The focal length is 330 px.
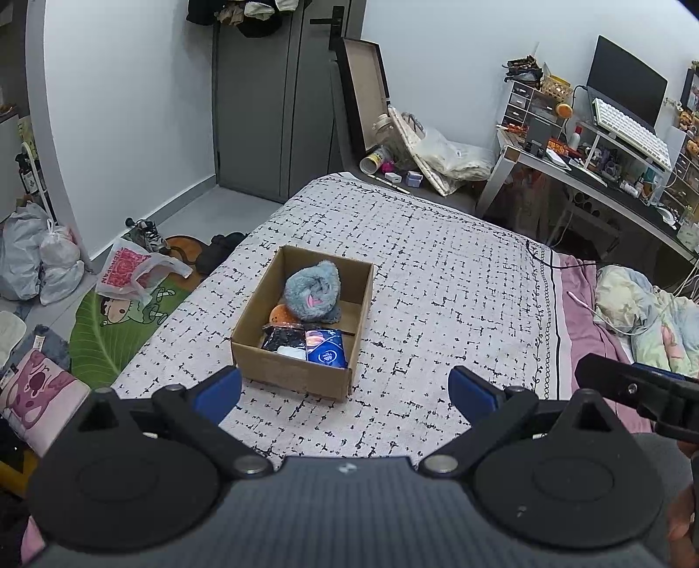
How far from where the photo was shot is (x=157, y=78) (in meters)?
0.977

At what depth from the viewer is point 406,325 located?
52.0 cm

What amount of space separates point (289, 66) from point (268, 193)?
67.7 centimetres

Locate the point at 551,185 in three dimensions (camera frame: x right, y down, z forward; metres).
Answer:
(0.719, -0.372, 0.932)

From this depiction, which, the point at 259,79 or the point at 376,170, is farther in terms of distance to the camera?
the point at 259,79

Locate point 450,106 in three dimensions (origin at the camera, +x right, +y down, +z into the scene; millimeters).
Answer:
(391, -694, 1033)

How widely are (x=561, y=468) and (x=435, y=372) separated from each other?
0.417 meters

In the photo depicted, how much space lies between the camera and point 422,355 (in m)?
0.476

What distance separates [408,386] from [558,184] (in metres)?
0.987

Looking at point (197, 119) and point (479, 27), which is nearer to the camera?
point (479, 27)

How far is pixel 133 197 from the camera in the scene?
1166 mm

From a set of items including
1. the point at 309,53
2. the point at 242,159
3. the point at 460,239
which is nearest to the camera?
the point at 460,239

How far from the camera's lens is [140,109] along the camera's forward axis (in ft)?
3.242

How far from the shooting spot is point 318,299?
45.3 cm

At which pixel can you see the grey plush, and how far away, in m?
[313, 291], 0.455 m

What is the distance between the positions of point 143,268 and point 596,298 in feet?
4.539

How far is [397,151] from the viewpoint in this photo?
0.983 m

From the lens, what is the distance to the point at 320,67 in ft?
3.631
